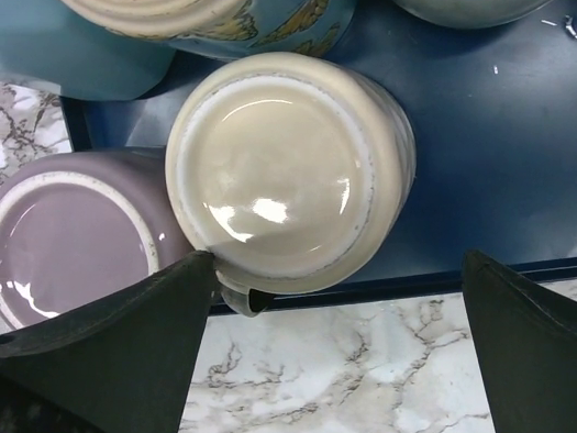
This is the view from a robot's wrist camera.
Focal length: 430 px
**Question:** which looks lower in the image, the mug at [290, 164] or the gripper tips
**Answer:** the gripper tips

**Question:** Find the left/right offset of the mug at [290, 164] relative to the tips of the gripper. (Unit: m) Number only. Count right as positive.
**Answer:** -0.014

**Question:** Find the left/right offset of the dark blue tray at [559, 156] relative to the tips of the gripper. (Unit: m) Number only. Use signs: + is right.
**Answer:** 0.106

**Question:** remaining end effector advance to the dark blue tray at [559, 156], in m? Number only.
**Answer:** 0.069

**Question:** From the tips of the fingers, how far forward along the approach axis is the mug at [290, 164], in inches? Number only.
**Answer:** 0.7

